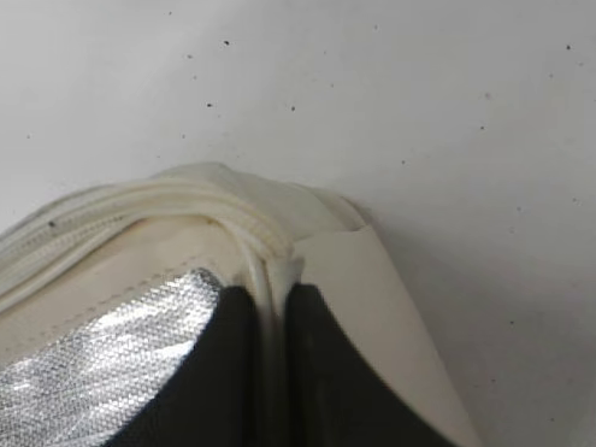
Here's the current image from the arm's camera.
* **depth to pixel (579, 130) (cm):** 20.1
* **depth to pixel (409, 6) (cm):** 21.6
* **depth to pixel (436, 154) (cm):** 21.5
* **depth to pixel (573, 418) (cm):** 20.4
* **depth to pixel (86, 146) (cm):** 26.3
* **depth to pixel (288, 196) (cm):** 22.3
